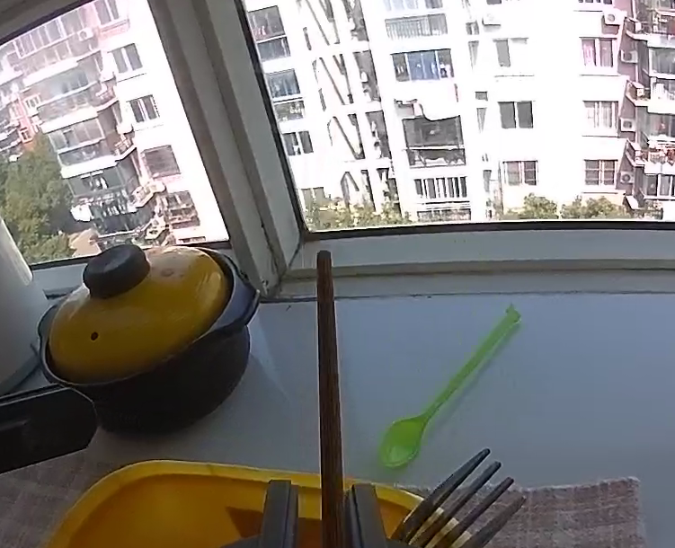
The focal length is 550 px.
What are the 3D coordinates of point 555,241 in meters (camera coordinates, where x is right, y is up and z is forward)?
(0.191, 0.033, 0.463)

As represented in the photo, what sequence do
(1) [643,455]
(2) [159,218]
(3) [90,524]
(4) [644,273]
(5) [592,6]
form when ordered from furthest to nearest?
(2) [159,218] > (4) [644,273] > (5) [592,6] > (1) [643,455] > (3) [90,524]

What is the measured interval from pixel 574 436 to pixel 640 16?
1.055 ft

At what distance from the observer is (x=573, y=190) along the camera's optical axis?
1.494ft

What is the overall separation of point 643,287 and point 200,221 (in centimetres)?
42.7

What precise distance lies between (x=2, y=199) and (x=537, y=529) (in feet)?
2.168

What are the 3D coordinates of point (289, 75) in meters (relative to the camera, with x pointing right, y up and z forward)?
(-0.038, 0.169, 0.447)

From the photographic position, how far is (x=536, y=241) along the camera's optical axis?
46.8 centimetres

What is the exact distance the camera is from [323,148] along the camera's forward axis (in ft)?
1.587

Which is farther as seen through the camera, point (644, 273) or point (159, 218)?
point (159, 218)

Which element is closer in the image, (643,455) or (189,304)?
(643,455)

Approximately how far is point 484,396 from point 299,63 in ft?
0.985

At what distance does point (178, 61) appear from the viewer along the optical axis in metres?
0.406

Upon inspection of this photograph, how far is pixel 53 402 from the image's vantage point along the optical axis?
13.8 cm

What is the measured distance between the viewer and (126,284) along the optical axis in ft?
1.202

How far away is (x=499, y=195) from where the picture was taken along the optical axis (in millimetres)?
475

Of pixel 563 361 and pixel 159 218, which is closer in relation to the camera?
pixel 563 361

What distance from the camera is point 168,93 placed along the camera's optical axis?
0.478m

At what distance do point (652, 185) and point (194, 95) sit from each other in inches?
15.56

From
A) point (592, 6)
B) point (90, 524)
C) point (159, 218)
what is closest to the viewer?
point (90, 524)

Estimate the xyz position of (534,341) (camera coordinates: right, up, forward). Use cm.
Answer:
(14.9, -4.8, 39.9)

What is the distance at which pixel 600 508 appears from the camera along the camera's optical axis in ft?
0.864

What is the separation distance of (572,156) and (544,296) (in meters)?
0.124
